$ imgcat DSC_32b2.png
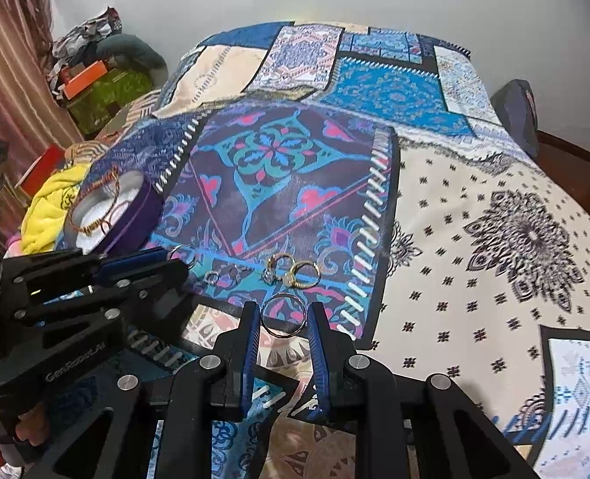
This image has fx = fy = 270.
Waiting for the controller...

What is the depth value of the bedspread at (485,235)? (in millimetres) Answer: 144 millimetres
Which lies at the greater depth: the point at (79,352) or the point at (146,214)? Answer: the point at (146,214)
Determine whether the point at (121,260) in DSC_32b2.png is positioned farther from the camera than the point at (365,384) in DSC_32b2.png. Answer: yes
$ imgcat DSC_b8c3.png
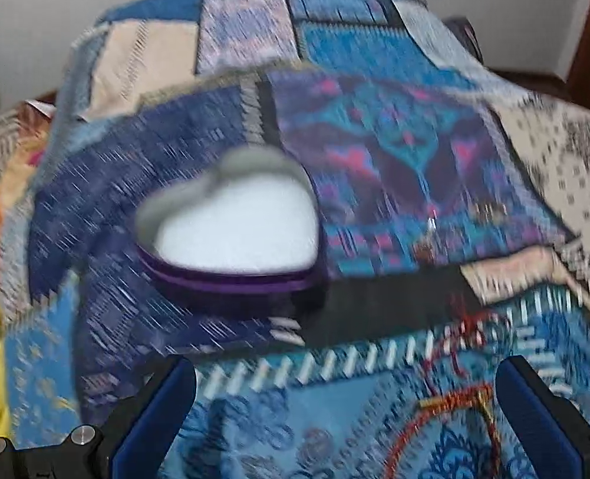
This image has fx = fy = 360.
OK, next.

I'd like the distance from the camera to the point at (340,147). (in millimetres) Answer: 251 millimetres
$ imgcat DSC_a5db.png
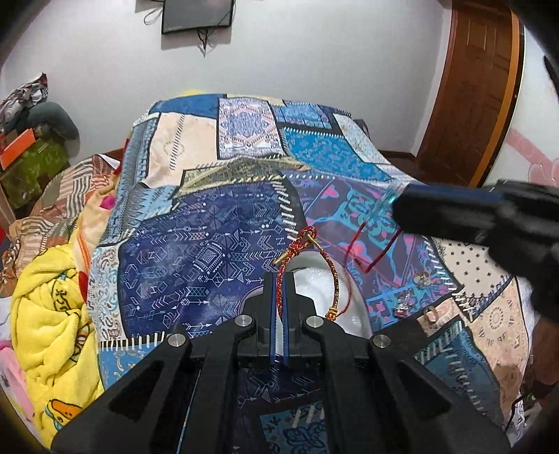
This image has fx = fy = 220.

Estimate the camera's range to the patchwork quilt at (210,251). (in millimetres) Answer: 195 millimetres
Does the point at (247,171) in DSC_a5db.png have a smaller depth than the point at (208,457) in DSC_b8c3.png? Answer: no
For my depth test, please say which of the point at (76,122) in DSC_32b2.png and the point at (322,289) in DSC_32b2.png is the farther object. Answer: the point at (76,122) in DSC_32b2.png
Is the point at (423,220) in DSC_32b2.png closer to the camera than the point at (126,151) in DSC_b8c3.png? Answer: yes
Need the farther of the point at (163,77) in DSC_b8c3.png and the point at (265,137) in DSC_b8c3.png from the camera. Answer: the point at (163,77) in DSC_b8c3.png
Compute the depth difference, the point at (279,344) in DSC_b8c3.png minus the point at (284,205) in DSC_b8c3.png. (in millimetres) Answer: -30 millimetres
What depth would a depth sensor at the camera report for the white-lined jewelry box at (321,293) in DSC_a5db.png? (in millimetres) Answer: 168 millimetres
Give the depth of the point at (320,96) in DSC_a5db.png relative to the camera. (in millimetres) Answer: 1309 millimetres
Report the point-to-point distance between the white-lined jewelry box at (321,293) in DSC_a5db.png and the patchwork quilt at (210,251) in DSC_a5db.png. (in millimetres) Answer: 109 millimetres
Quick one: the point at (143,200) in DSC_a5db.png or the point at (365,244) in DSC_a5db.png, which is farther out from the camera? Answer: the point at (143,200) in DSC_a5db.png
